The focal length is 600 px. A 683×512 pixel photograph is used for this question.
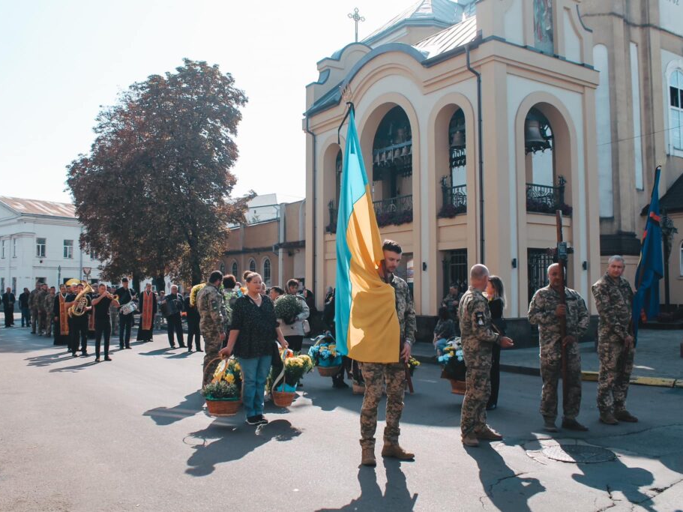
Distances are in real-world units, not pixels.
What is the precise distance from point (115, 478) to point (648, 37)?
28.3 meters

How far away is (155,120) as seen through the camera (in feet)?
92.9

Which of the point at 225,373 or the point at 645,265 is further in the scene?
the point at 645,265

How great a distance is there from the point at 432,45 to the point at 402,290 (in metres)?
16.1

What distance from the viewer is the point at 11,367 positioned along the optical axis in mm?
12770

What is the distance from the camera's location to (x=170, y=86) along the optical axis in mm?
28933

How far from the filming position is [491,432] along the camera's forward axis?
656cm

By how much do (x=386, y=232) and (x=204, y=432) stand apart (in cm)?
1336

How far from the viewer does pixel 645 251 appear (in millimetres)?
9859

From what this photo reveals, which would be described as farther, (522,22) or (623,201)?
(623,201)

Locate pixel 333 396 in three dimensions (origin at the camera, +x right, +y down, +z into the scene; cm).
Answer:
(-13, 219, 925)

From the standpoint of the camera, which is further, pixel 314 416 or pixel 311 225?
pixel 311 225

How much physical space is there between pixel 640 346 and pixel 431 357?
5.92 m

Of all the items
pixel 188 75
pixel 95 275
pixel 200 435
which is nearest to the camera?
pixel 200 435

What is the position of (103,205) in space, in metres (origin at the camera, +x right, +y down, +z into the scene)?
(-11.26, -2.41, 27.90)

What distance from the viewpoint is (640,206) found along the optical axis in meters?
25.1

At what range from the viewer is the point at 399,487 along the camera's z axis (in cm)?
499

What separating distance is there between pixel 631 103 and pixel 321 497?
25.5m

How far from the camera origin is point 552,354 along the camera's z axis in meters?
6.92

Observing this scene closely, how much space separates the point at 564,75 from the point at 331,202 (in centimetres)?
917

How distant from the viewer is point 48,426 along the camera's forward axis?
23.4 feet

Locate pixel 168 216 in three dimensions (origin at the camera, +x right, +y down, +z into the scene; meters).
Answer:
(-8.14, -1.87, 27.77)

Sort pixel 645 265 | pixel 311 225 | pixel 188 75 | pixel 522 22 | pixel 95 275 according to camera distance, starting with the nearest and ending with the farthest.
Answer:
pixel 645 265
pixel 522 22
pixel 311 225
pixel 188 75
pixel 95 275
